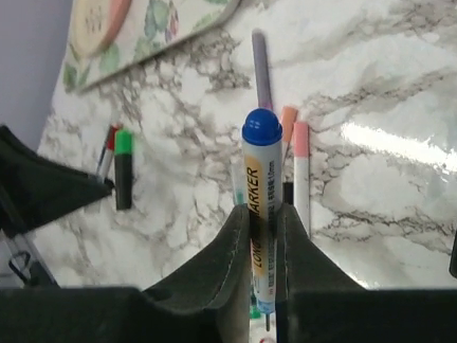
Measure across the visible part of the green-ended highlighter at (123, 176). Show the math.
Physical span ≈ 10.7 cm
Endpoints: (123, 129), (123, 210)
Span in pixels = 210 − 129 = 81 px
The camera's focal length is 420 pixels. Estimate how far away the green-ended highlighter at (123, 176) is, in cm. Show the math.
Distance = focal length × physical span / span in pixels = 420 × 10.7 / 81 = 55.5 cm
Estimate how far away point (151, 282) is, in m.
0.47
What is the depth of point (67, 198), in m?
0.40
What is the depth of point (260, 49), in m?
0.40
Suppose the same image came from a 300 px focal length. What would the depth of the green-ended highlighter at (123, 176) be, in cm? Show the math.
Distance = focal length × physical span / span in pixels = 300 × 10.7 / 81 = 39.6 cm
